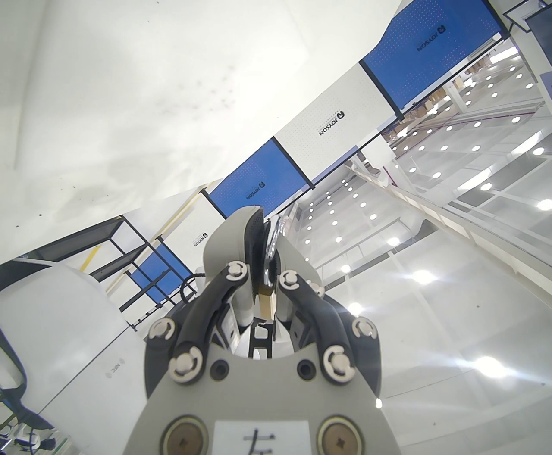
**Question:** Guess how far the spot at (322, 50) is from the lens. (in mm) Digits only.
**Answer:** 316

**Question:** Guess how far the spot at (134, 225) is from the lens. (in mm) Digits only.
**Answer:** 2855

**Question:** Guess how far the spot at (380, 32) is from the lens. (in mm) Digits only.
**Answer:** 436

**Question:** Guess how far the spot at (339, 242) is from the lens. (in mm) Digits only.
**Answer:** 10832

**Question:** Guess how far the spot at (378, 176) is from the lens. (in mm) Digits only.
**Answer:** 11006

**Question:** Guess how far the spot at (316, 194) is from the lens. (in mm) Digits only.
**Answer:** 12606

